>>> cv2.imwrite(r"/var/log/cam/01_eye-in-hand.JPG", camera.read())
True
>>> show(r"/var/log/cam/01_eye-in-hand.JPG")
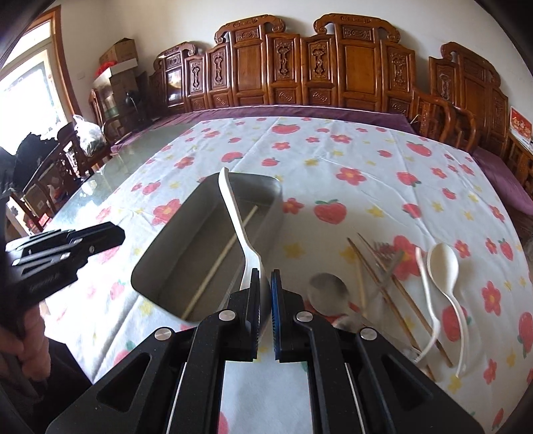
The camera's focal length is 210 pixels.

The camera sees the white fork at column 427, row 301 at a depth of seventeen centimetres.
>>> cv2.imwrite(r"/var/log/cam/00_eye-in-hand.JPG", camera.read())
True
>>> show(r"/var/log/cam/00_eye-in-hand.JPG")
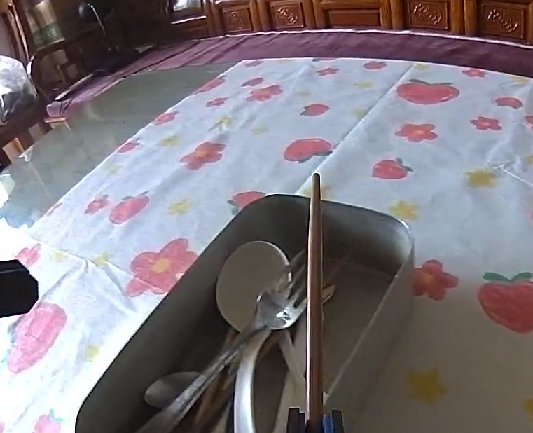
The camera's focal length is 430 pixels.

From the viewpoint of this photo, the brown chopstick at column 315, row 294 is fifteen centimetres away.
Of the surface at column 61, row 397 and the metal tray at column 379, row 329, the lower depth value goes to the metal tray at column 379, row 329.
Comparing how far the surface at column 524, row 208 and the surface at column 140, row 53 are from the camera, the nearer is the surface at column 524, row 208.
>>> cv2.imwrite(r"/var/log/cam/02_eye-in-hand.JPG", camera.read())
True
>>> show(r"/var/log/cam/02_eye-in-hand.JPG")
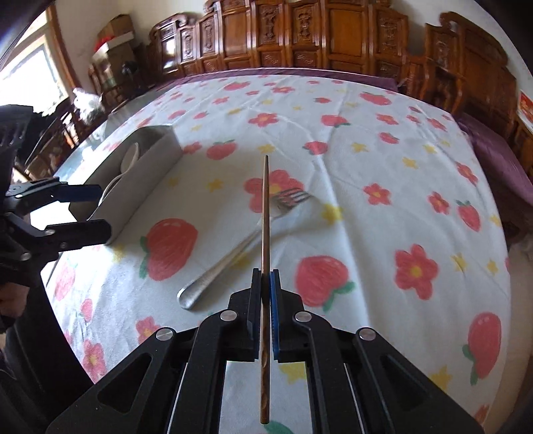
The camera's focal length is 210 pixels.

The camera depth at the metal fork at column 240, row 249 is twenty centimetres.
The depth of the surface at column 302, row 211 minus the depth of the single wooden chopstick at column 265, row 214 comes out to six centimetres.
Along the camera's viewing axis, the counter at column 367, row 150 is twenty-six centimetres out.
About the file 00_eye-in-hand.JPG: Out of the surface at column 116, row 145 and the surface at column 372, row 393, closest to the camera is the surface at column 372, row 393.
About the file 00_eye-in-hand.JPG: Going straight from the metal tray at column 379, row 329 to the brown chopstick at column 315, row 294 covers eight centimetres.
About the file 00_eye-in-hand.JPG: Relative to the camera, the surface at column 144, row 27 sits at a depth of one hundred eighty-one centimetres.
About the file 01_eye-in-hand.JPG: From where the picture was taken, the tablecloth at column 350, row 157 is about thirty-nine centimetres away.
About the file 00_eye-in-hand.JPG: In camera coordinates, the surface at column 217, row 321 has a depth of twenty-nine centimetres.
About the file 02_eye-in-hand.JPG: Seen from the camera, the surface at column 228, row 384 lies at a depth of thirteen centimetres.
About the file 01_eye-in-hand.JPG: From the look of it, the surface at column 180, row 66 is one hundred twenty centimetres from the camera.
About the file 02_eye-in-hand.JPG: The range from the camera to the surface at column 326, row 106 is thirty-five centimetres.
